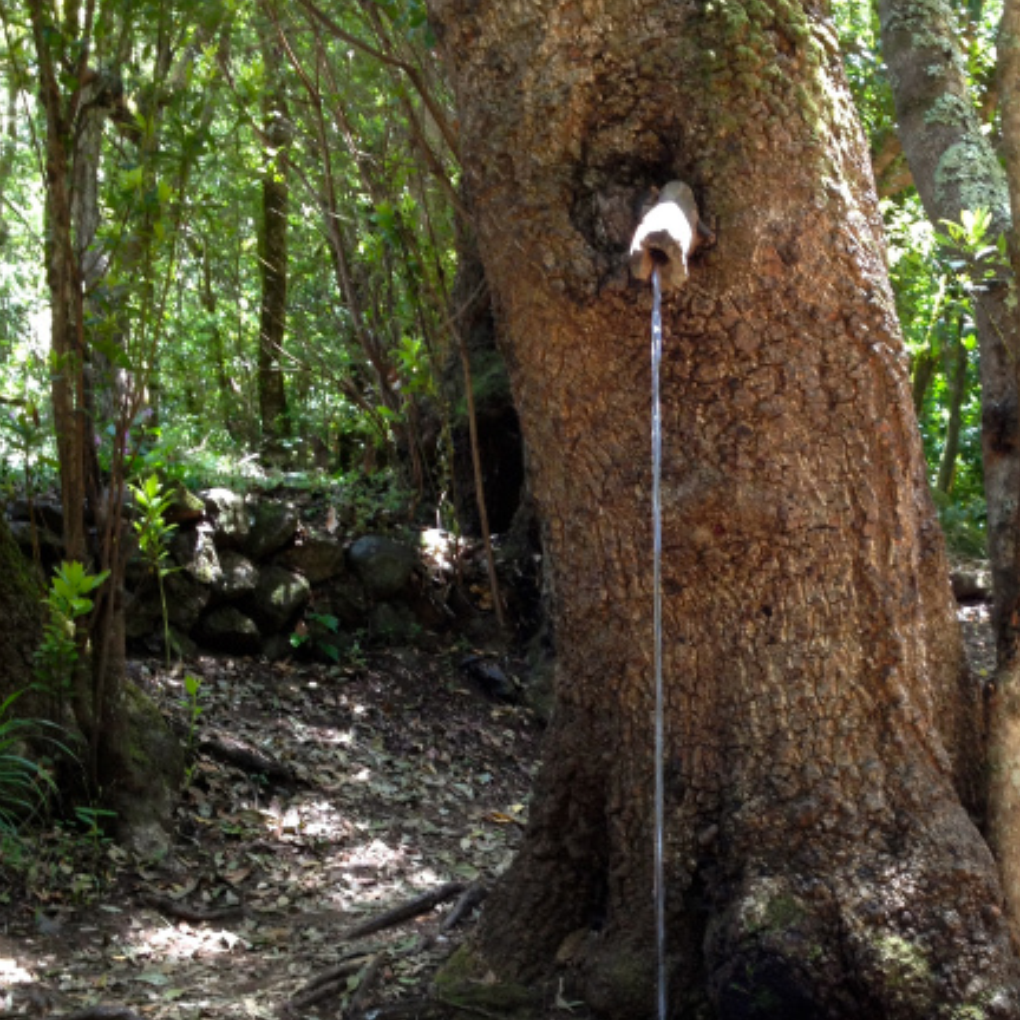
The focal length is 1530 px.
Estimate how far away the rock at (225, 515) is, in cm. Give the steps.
Edges: (219, 487), (240, 550)
Actual size ≈ 35.5 cm
Apparent size = √((240 - 219)² + (550 - 487)²) = 66 px
Depth = focal length · actual size / apparent size = 1530 · 35.5 / 66 = 823.0 cm
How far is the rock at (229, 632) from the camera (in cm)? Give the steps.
Edges: (197, 631), (260, 631)
Actual size ≈ 32.9 cm
Apparent size = 260 - 197 = 63 px
Depth = focal length · actual size / apparent size = 1530 · 32.9 / 63 = 799.0 cm
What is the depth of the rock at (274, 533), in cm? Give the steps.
Edges: (266, 498), (266, 561)
Actual size ≈ 34.5 cm
Apparent size = 561 - 498 = 63 px
Depth = focal length · actual size / apparent size = 1530 · 34.5 / 63 = 837.9 cm
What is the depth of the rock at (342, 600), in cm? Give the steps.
Edges: (312, 601), (372, 601)
Actual size ≈ 33.8 cm
Apparent size = 372 - 312 = 60 px
Depth = focal length · actual size / apparent size = 1530 · 33.8 / 60 = 861.9 cm
